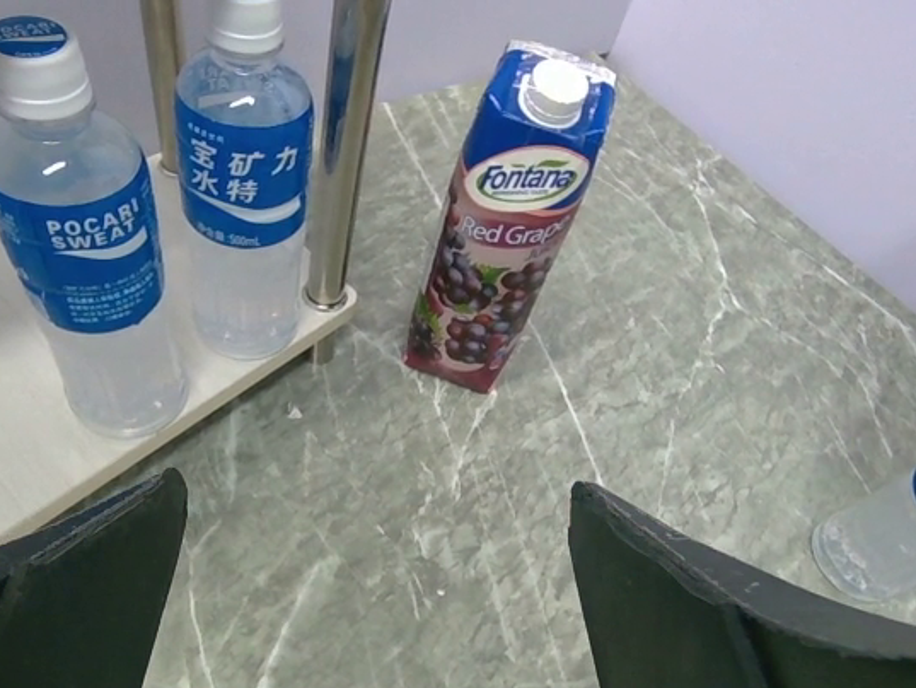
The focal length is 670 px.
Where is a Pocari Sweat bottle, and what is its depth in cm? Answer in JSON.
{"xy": [65, 180], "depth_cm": 24.0}
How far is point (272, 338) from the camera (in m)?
0.41
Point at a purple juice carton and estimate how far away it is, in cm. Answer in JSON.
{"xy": [538, 128], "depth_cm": 33.4}
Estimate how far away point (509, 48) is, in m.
0.35
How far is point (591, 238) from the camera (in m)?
0.64
